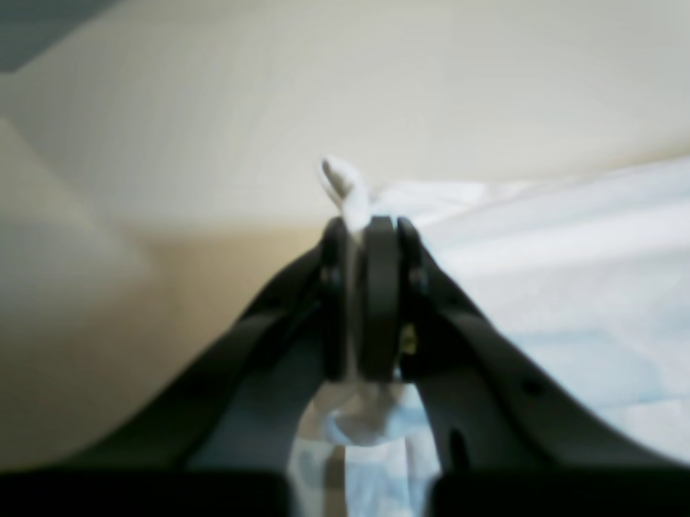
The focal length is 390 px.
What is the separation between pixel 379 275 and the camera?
97 millimetres

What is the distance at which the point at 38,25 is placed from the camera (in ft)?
0.861

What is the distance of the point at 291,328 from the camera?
0.081 m

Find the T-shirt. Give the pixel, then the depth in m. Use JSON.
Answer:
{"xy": [619, 272], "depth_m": 0.148}

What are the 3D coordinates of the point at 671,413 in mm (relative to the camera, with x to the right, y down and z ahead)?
(127, 60, 142)

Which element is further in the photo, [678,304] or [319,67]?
[319,67]

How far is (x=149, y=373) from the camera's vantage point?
222mm

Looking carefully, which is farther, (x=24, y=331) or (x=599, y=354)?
(x=24, y=331)

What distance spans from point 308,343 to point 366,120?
5.79 inches

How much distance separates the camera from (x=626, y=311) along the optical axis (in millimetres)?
145

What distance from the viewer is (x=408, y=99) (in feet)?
0.650

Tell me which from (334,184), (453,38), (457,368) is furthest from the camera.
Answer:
(453,38)

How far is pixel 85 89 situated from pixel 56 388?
0.181 meters

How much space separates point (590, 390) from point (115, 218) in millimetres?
256

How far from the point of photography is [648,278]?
0.146 metres

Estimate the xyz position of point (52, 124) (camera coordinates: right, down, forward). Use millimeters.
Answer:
(-180, -83, 251)

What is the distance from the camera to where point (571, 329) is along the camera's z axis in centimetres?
14.6

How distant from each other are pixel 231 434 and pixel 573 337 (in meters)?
0.136
